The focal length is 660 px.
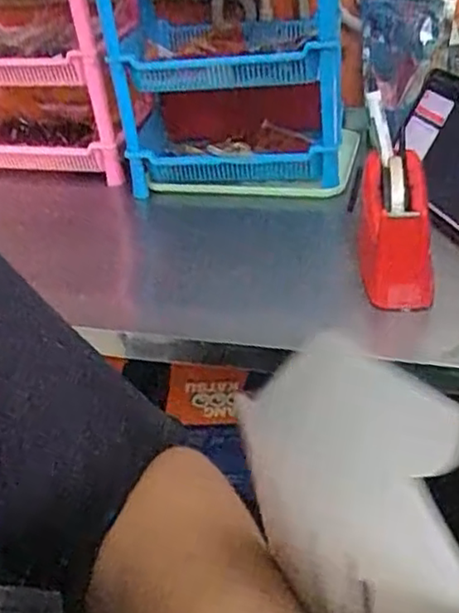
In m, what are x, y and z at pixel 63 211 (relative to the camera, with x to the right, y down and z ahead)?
(-0.270, -0.156, 1.084)

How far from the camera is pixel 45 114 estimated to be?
3.747 feet

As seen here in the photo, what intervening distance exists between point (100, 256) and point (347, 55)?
0.535 meters

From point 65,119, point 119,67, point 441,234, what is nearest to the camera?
point 441,234

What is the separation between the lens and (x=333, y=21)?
1016mm

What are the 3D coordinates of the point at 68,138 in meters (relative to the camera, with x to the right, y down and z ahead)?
(-0.278, -0.290, 1.143)

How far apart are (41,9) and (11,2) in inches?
2.29

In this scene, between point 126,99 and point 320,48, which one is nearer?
point 320,48

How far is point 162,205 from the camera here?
39.49 inches

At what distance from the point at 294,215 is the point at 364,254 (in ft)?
0.380

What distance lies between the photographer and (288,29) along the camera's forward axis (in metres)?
0.995

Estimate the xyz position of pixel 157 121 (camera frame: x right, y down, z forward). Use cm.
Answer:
(-11.6, -29.9, 106.4)

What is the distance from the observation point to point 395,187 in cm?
70.6

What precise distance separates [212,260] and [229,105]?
0.258m

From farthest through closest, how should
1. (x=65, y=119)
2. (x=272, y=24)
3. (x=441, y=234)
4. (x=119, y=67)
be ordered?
(x=65, y=119) → (x=272, y=24) → (x=119, y=67) → (x=441, y=234)

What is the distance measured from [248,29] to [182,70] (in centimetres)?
24.0

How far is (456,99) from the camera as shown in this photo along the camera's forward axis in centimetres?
86.3

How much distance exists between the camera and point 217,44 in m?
1.011

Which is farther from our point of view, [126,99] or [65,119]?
[65,119]

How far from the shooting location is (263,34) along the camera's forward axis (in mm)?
1017

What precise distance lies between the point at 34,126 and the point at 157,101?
0.803 feet

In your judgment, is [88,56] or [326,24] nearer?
[88,56]

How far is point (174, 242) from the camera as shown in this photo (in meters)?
1.024
